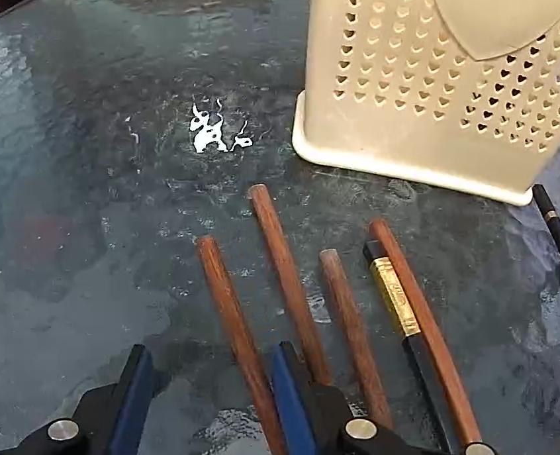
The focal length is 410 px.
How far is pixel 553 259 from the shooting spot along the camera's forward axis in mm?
172

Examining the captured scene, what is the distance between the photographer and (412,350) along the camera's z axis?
5.16 inches

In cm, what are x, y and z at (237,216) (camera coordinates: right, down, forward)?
(-1.7, -0.5, 16.7)

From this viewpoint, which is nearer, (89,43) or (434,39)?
(434,39)

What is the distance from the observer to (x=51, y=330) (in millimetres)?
126

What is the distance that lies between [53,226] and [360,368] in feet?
0.45

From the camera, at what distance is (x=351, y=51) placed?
0.474ft

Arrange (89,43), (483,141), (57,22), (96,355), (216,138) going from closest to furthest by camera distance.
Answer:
1. (96,355)
2. (483,141)
3. (216,138)
4. (89,43)
5. (57,22)

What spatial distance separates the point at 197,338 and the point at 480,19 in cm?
15.4

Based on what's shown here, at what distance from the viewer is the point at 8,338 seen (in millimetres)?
121

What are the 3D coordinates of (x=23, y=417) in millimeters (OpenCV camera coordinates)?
(-84, 64, 105)

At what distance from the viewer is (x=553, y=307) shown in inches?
6.07

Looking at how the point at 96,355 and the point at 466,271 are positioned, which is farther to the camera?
the point at 466,271

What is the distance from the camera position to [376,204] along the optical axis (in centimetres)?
17.9

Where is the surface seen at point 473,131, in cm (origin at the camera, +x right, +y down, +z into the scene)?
(8.7, -4.3, 16.3)

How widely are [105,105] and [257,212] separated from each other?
0.12 m

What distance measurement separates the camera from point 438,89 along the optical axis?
5.93 inches

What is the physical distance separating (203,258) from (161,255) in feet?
0.05

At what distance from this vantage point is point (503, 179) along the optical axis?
0.598 feet

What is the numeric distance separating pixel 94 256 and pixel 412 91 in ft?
0.47

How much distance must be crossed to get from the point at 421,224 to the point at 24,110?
233mm

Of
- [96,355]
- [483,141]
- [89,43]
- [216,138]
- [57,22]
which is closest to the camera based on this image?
[96,355]

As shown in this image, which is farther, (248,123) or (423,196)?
(248,123)
